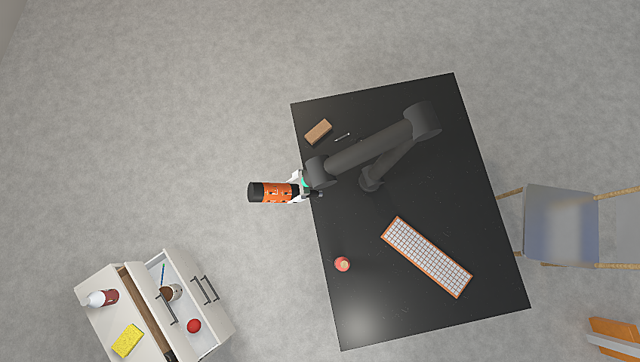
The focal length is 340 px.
* **depth of the box at 318,131:** 1.68 meters
* **depth of the bottle at 276,192:** 1.25 meters
* **the keyboard at 426,256 distance from viewpoint:** 1.56 meters
* **the point at 396,204 depth from viewpoint:** 1.63 meters
* **distance from camera to the point at 204,193:** 2.40 meters
